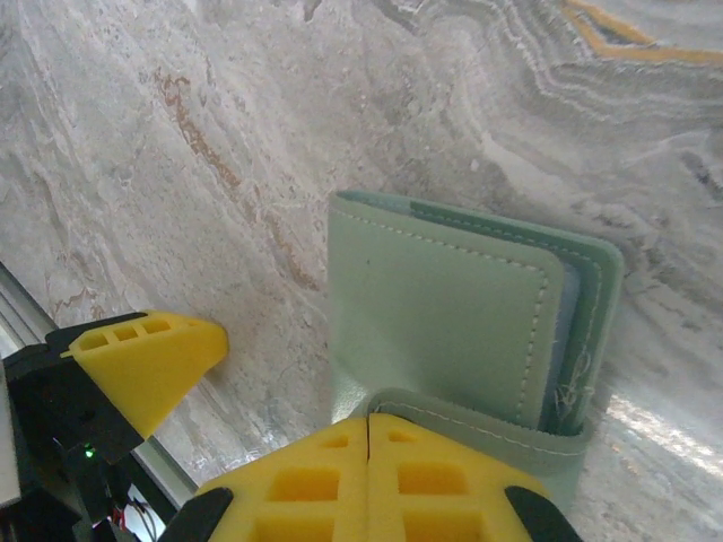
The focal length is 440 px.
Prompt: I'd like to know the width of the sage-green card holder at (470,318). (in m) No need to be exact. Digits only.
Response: 0.06

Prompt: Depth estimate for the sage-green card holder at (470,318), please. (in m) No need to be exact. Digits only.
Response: 0.08

